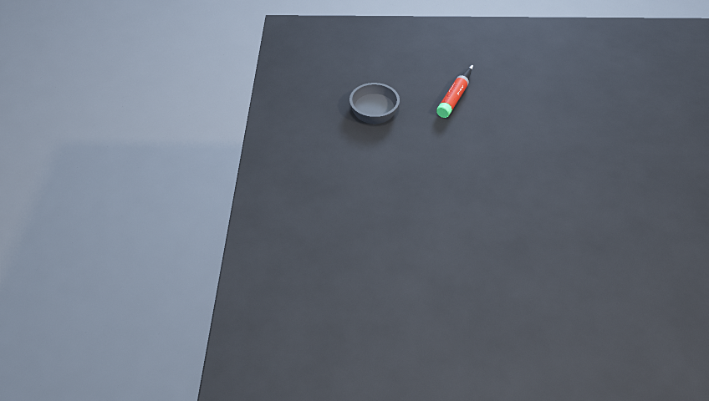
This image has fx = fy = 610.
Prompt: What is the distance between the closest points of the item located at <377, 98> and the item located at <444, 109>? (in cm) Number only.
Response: 5

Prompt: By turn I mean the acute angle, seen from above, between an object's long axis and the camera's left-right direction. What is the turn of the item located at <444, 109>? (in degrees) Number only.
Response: 62

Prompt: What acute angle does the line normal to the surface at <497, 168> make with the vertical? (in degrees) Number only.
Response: 0

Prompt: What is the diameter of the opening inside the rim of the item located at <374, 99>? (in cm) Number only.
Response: 6

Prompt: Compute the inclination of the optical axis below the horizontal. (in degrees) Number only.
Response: 51

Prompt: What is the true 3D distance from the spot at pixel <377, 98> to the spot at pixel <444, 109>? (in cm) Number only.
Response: 10

